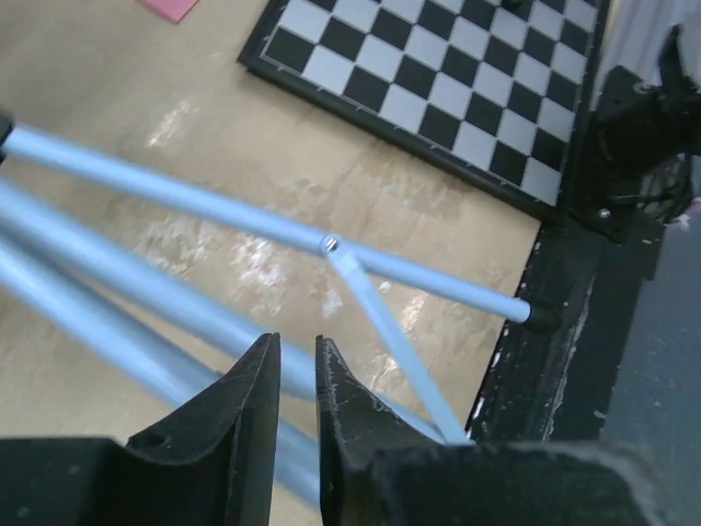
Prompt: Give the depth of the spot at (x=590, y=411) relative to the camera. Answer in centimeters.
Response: Roughly 40.7 cm from the viewpoint.

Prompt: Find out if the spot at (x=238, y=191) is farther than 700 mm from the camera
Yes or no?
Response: no

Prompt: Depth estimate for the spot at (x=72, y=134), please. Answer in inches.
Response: It's roughly 13.1 in from the lens.

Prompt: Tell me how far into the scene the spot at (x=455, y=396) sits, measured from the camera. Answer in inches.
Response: The spot at (x=455, y=396) sits about 14.9 in away.

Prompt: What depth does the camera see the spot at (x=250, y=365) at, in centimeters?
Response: Estimated at 11.2 cm.

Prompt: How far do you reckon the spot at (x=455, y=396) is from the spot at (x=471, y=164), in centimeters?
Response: Looks like 19.6 cm.

